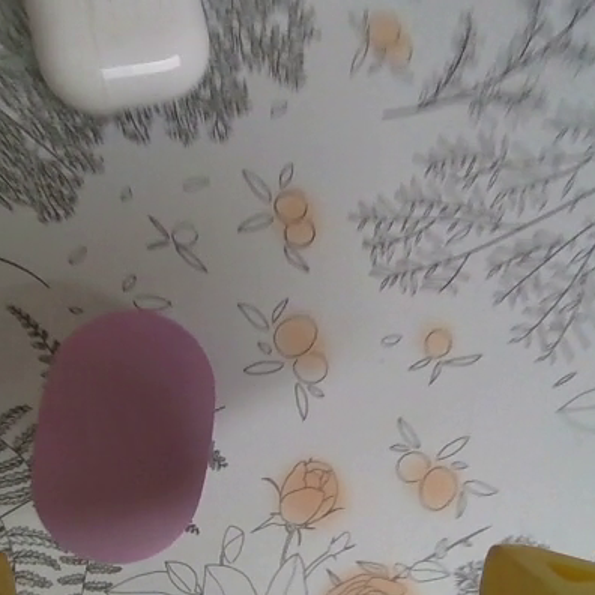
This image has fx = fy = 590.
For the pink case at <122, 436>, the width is 4 cm.
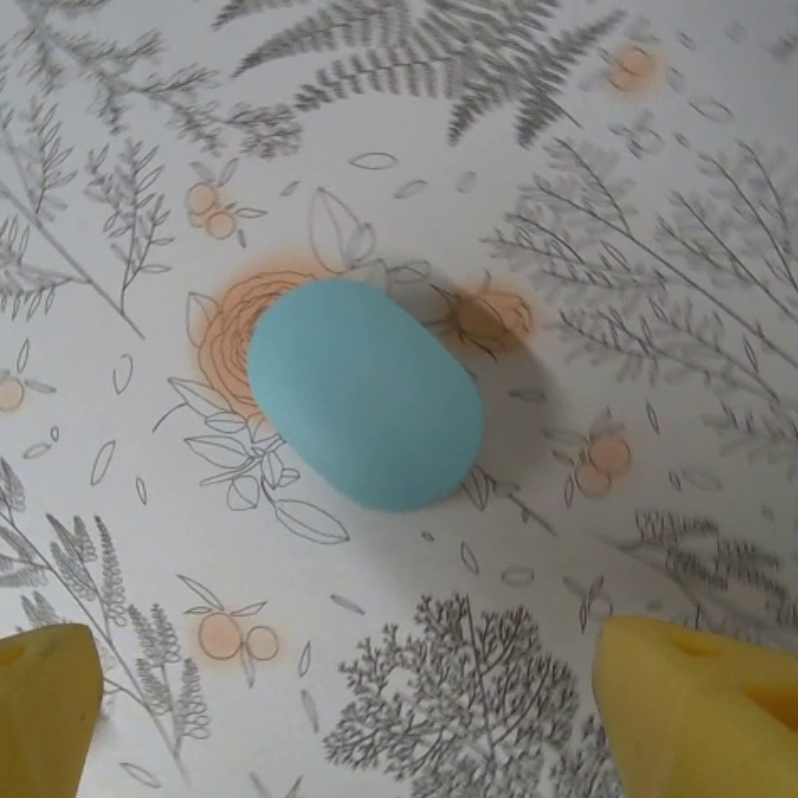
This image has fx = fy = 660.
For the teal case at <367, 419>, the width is 4 cm.
